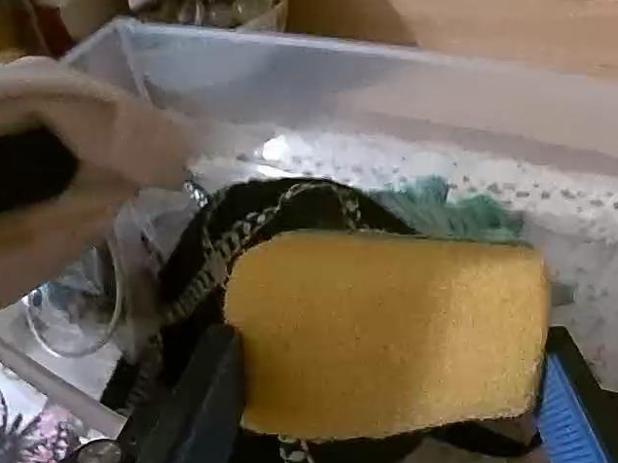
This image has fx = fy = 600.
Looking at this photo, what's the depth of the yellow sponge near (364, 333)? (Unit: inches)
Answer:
around 4.2 inches
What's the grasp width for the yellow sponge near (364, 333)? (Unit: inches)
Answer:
around 1.5 inches
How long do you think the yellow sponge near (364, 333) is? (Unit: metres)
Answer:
around 0.056 metres
